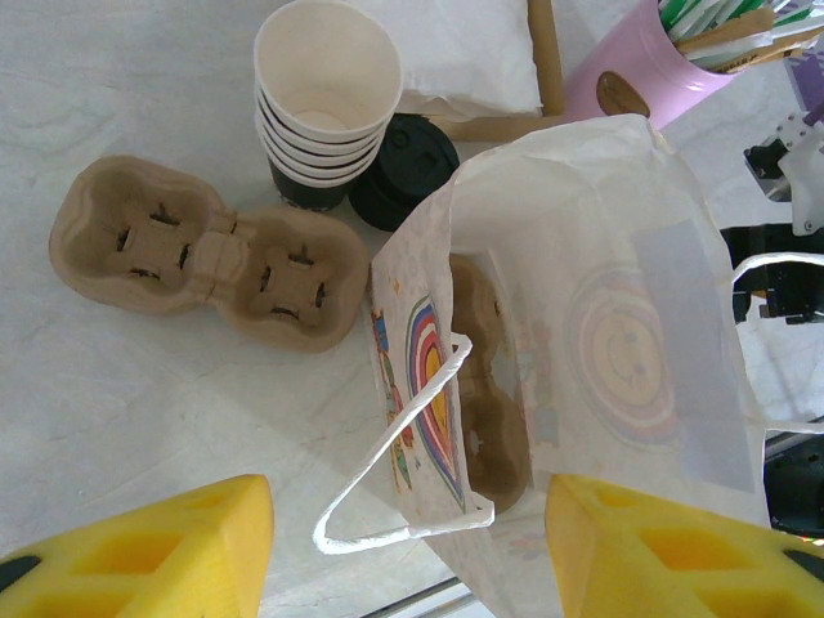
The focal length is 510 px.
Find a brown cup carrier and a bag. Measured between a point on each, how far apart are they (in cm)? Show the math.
Brown cup carrier: pixel (147, 241), depth ≈ 39.3 cm
Bag: pixel (585, 222), depth ≈ 31.1 cm
Gap across the image ≈ 31.2 cm
Depth gap = 39.3 − 31.1 = 8.2 cm
Straight-line distance = √(gap across the image² + depth gap²) = √(31.2² + 8.2²) = 32.3 cm
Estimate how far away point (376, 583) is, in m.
0.425
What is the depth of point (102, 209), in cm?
36.1
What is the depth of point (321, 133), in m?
0.291
